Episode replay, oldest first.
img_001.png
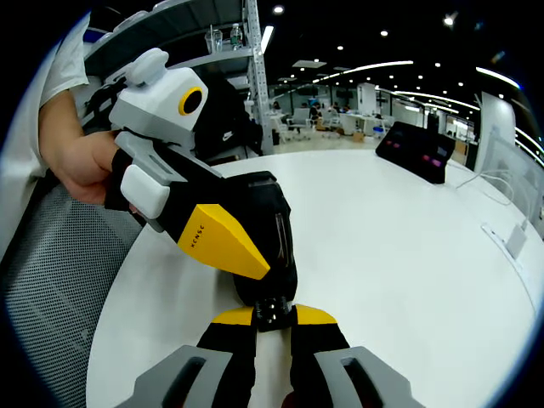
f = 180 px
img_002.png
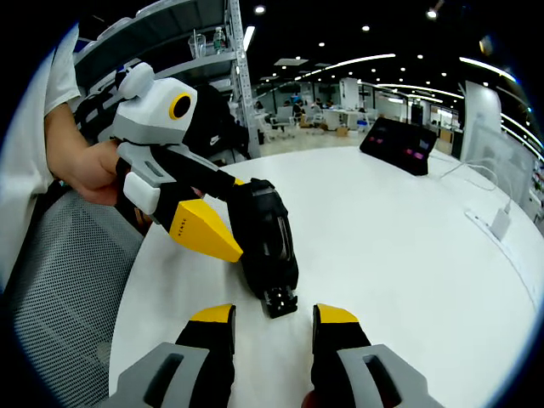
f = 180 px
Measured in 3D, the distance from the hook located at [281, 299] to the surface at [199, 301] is three inches.
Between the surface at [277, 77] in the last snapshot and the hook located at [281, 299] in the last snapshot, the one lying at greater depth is the surface at [277, 77] in the last snapshot.
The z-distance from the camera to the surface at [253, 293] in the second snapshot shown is seven inches.
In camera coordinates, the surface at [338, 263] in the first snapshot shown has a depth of seven inches.
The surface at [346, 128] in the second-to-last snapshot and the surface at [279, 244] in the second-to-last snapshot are one hundred ninety-two inches apart.
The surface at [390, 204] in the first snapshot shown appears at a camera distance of ten inches.
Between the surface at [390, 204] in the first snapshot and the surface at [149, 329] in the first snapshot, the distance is fourteen inches.
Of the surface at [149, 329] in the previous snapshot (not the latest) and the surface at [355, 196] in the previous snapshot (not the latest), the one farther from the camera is the surface at [355, 196] in the previous snapshot (not the latest).
